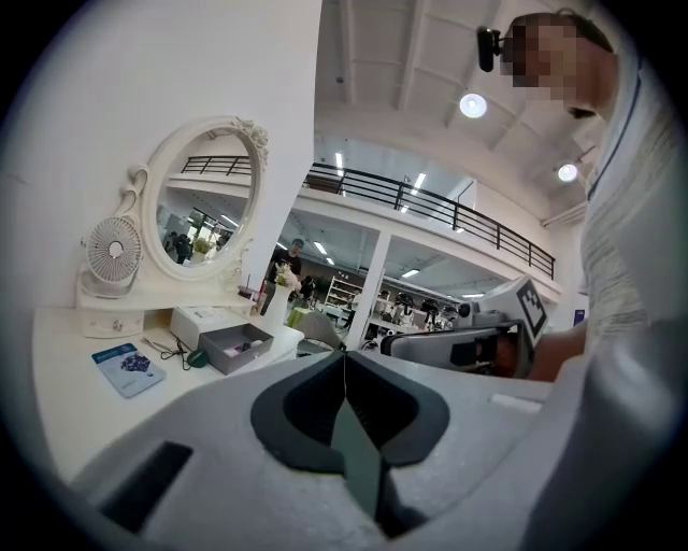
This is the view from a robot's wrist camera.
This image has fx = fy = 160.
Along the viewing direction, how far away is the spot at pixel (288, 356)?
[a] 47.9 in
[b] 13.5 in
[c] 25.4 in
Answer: c
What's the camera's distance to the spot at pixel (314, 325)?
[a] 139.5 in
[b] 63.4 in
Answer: b
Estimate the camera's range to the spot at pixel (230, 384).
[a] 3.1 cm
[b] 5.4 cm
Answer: b
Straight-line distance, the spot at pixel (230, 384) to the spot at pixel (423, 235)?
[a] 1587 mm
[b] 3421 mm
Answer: b
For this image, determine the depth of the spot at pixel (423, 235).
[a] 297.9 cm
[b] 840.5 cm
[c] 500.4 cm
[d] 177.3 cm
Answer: a
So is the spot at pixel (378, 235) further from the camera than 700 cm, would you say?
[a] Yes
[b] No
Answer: b
